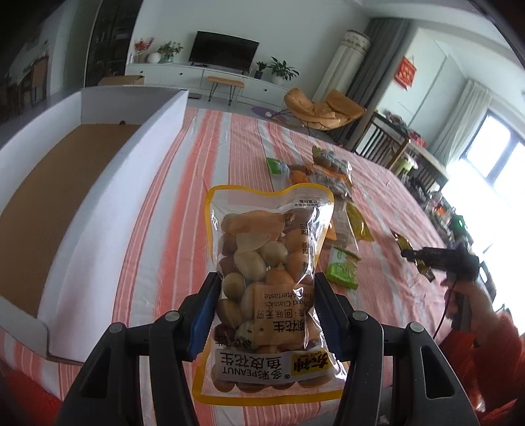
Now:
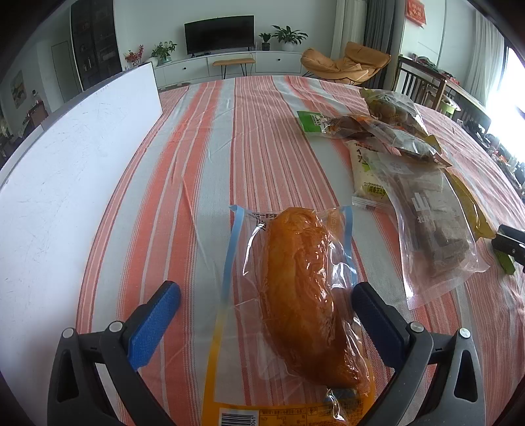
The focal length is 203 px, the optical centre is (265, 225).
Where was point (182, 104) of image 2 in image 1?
[195, 125]
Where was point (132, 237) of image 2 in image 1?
[175, 198]
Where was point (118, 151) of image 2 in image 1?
[164, 148]
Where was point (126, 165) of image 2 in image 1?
[164, 158]
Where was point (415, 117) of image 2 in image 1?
[344, 170]
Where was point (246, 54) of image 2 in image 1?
[239, 77]
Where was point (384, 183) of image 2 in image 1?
[304, 202]
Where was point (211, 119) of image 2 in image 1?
[216, 145]
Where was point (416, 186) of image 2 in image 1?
hidden
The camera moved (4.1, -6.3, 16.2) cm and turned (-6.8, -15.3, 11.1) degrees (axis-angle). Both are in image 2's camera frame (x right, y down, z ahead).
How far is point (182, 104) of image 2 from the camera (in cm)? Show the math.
Same point in image 1: (195, 125)
Lens distortion: too large to triangulate
Estimated depth ≈ 29.9 cm
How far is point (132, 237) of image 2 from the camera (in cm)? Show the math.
Same point in image 1: (175, 198)
Lens distortion: too large to triangulate
Estimated depth ≈ 13.5 cm
